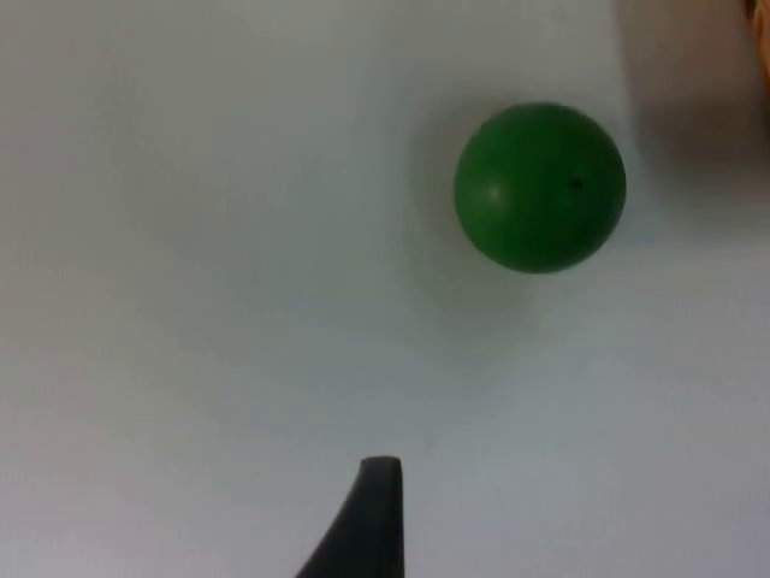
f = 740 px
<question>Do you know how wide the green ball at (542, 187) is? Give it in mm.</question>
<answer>43 millimeters</answer>
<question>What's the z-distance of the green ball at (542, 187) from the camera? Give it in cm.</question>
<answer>17.8 centimeters</answer>
